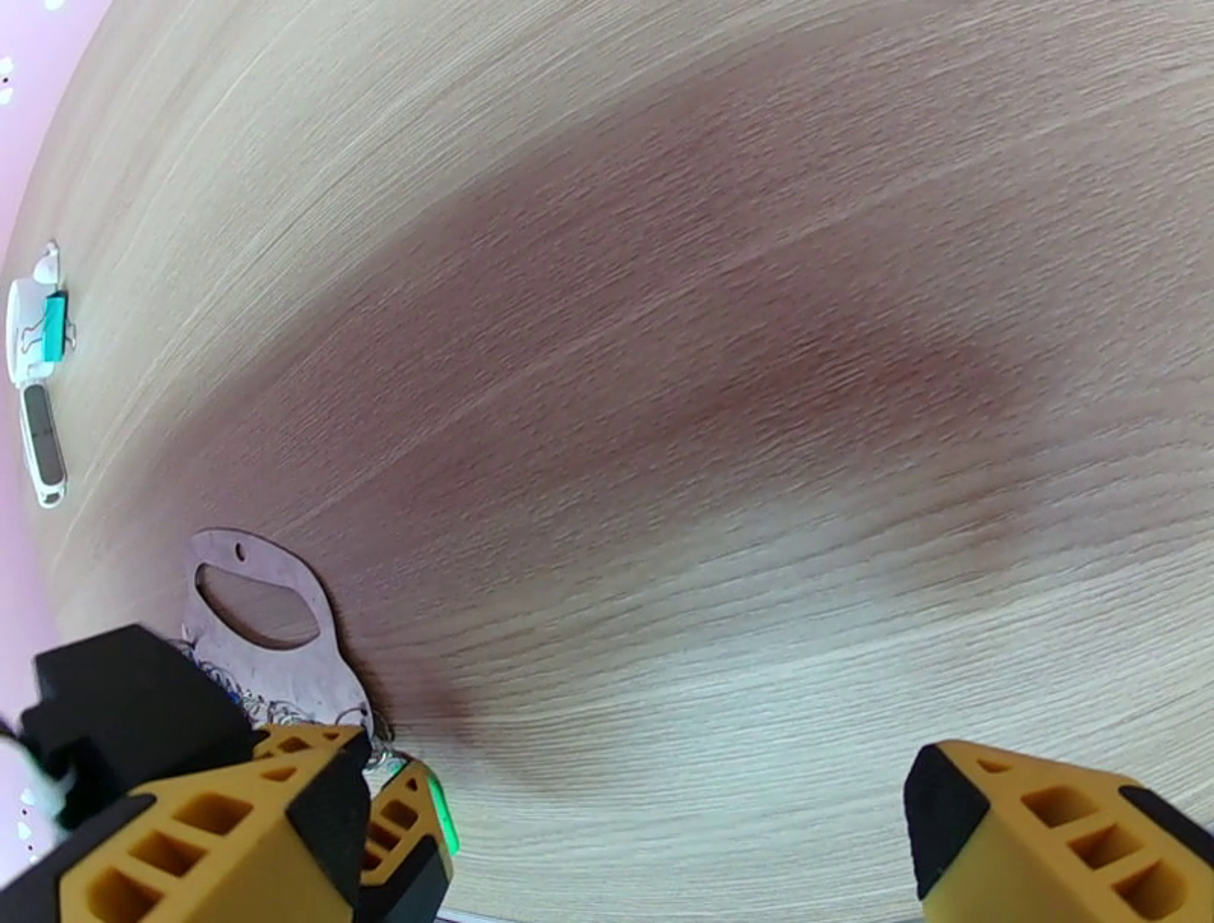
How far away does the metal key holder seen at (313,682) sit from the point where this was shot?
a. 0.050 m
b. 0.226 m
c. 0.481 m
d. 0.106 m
b.
